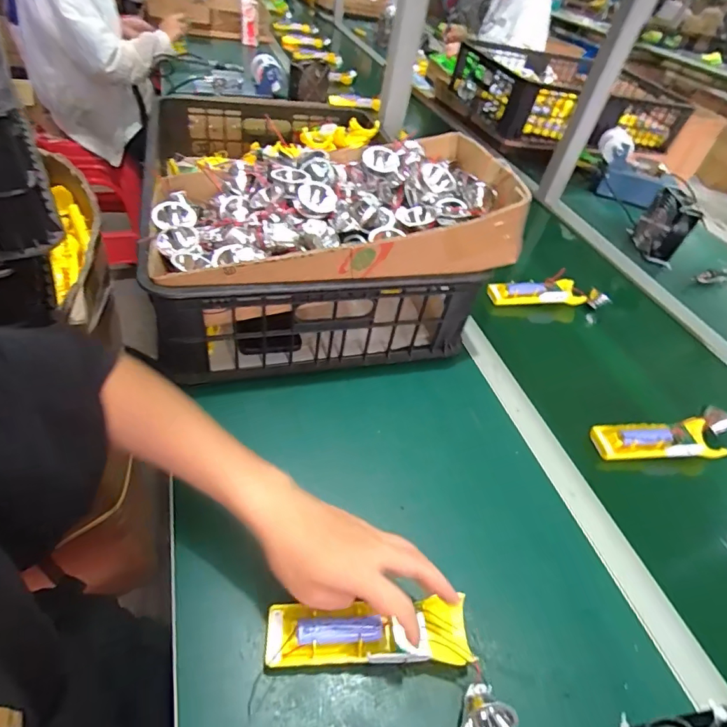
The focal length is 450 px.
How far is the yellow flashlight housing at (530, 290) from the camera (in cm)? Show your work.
Edges: (487, 294), (585, 294)
Real size ≈ 16.9 cm
Apparent size = 585 - 487 = 98 px
Distance from the camera = focal length * real size / apparent size = 450 * 16.9 / 98 = 77.6 cm
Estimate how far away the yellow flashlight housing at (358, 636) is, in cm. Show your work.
Edges: (264, 644), (466, 632)
Real size ≈ 16.2 cm
Apparent size = sqrt((466 - 264)^2 + (644 - 632)^2) = 202 px
Distance from the camera = focal length * real size / apparent size = 450 * 16.2 / 202 = 36.1 cm
